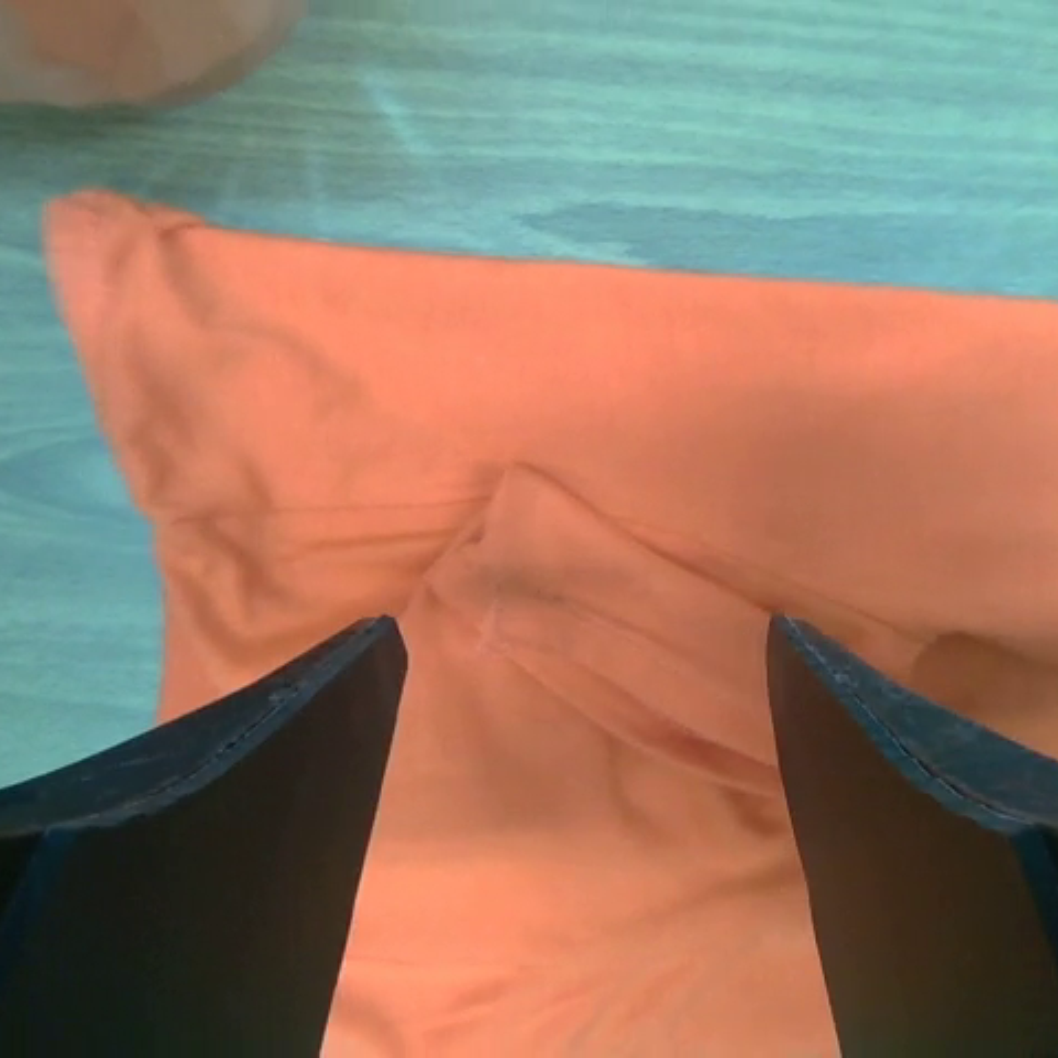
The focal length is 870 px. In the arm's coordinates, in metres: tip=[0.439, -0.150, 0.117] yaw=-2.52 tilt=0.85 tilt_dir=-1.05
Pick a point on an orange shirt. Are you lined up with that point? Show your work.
Orange shirt: pixel (787, 441)
Going straight down, the gripper lands at: (560, 584)
Gap right in the picture ≈ 0.066 m
Gap up in the picture ≈ 0.040 m
Picture right, in the arm's axes = (cos(yaw), sin(yaw)) = (cos(-2.52), sin(-2.52)) = (-0.813, -0.582)
Picture up, in the arm's axes = (-sin(yaw), cos(yaw)) = (0.582, -0.813)
Move = gap right × picture right + gap up × picture up = 0.066 × (-0.813, -0.582) + 0.040 × (0.582, -0.813) = (-0.030, -0.071) m
New position = tip + move = (0.439, -0.150) + (-0.030, -0.071) = (0.409, -0.221) m
Length of the move = √((-0.030)² + (-0.071)²) = 0.077 m
Lined up (within 0.02 m)? 0.077 ≥ 0.02, so no
